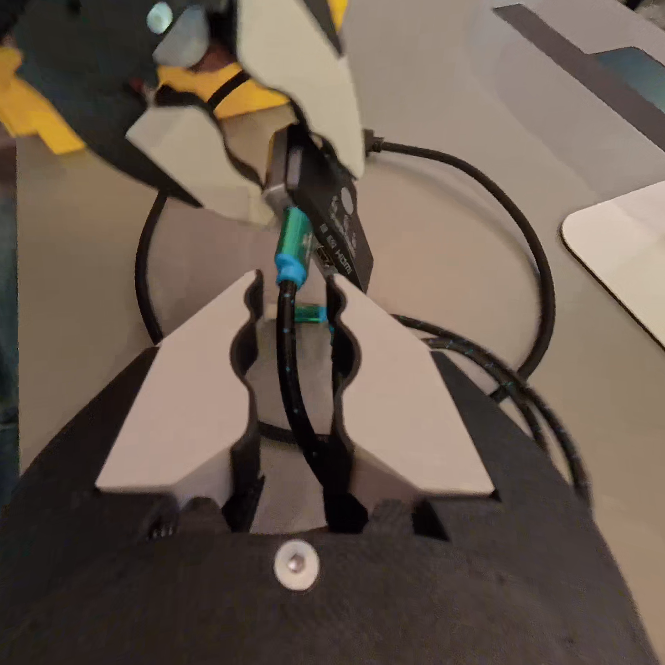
the point at [606, 428] distance from lens ... 249 mm
the point at [303, 289] rearward offset from the point at [146, 476] ... 204 mm
3D dist the point at [356, 401] to the point at [352, 120] ... 126 mm
the point at [207, 432] camera depth ... 71 mm
shallower of the point at [134, 48] and the point at [352, 120] ... The point at [134, 48]
